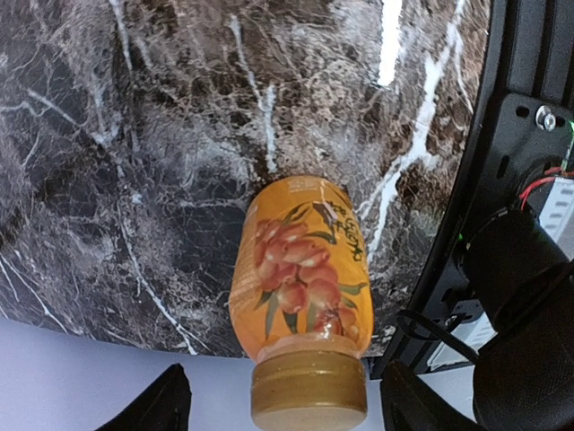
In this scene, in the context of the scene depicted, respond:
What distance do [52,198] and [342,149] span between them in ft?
0.637

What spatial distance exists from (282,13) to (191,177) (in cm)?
9.8

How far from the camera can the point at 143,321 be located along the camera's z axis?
0.828 feet

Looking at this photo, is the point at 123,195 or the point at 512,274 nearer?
the point at 512,274

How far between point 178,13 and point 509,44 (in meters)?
0.168

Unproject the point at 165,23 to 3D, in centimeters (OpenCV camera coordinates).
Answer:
(-5.3, -9.0, 11.7)

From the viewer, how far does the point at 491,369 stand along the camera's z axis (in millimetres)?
106

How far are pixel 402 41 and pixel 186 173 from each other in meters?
0.132

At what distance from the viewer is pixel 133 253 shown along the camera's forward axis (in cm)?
20.2

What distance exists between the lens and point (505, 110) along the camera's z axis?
126 millimetres

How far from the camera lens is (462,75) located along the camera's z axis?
127 millimetres

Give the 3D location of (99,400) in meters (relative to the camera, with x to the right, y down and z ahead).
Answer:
(-0.209, 0.213, 0.269)

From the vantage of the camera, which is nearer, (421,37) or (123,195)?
(421,37)

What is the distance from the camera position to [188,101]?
5.55 inches

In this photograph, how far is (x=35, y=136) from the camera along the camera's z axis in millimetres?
148

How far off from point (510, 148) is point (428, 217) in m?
0.068

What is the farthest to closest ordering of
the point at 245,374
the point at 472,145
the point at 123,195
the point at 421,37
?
the point at 245,374
the point at 123,195
the point at 472,145
the point at 421,37

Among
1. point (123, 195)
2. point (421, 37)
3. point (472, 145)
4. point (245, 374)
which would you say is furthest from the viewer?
point (245, 374)

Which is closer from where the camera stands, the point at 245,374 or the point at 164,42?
the point at 164,42

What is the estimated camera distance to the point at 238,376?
315 millimetres

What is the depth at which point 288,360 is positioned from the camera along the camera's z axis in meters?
0.088

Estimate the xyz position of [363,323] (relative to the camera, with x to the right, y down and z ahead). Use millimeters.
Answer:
(30, 39, 104)

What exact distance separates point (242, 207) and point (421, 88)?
0.117 meters
